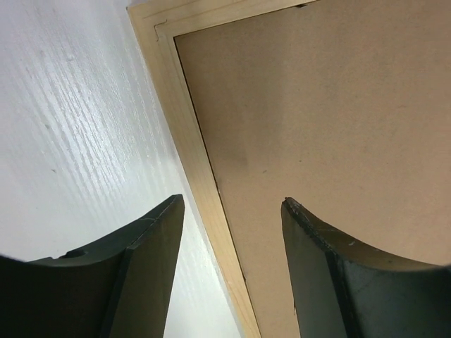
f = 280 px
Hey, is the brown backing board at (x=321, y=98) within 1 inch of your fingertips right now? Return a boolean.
false

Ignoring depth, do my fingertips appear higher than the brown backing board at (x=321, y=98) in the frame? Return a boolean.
false

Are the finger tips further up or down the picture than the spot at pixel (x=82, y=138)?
down

